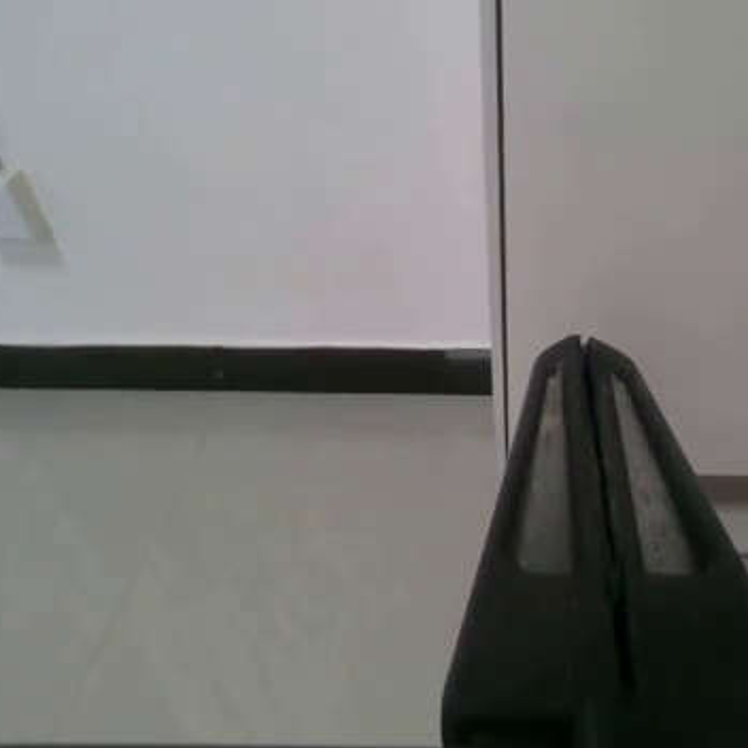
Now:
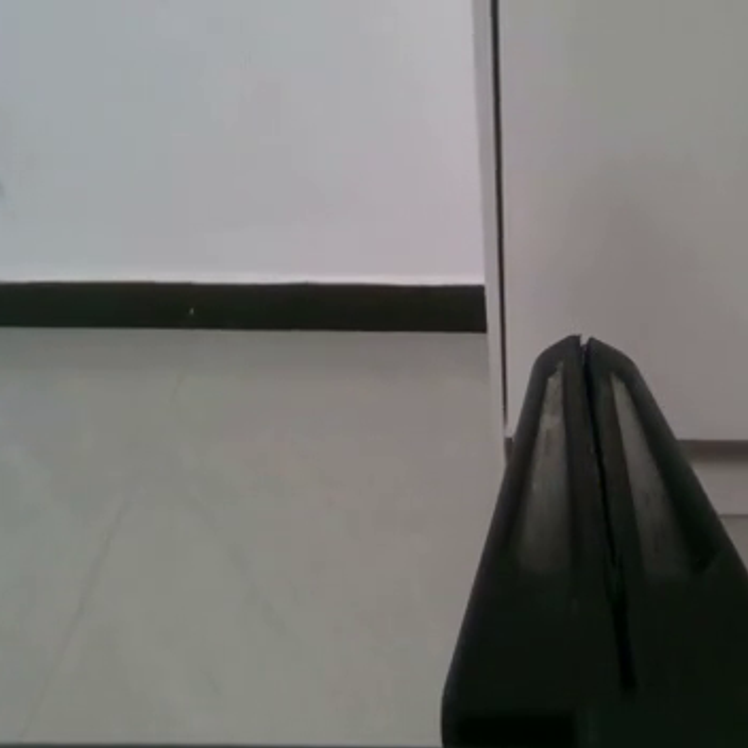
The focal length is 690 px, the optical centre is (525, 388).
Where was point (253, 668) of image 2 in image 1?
[269, 694]
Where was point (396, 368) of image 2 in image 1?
[406, 424]
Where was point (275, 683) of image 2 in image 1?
[289, 707]
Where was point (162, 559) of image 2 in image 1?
[185, 595]
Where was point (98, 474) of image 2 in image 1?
[128, 519]
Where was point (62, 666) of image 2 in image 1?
[87, 693]
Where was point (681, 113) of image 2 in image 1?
[652, 179]
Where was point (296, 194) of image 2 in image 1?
[323, 266]
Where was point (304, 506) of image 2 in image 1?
[320, 547]
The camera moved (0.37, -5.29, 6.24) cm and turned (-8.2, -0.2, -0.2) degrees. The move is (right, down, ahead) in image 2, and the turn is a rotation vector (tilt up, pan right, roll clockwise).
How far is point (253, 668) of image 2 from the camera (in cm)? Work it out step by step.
In image 1: (269, 694)
Lens distortion: small
Without the rotation = (269, 694) rotated by (8.2, 0.2, 0.2) degrees = (284, 581)
Shift in y = 581 - 668 = -87 px
Pixels from centre = 581 - 388 = 193 px
Depth = (focal length × move down - pixels from centre × move ahead) / shift = (690 × (-5.29) - 193 × 6.24) / (-87) = (-3650.1 - 1204.32) / (-87) = -4854.42 / (-87) = 55.8 cm
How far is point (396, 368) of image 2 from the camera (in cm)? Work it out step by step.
In image 1: (406, 424)
Lens distortion: small
Without the rotation = (406, 424) rotated by (8.2, 0.2, 0.2) degrees = (408, 325)
Shift in y = 325 - 368 = -43 px
Pixels from centre = 325 - 388 = -63 px
Depth = (focal length × move down - pixels from centre × move ahead) / shift = (690 × (-5.29) - (-63) × 6.24) / (-43) = (-3650.1 - (-393.12)) / (-43) = -3256.98 / (-43) = 75.7 cm
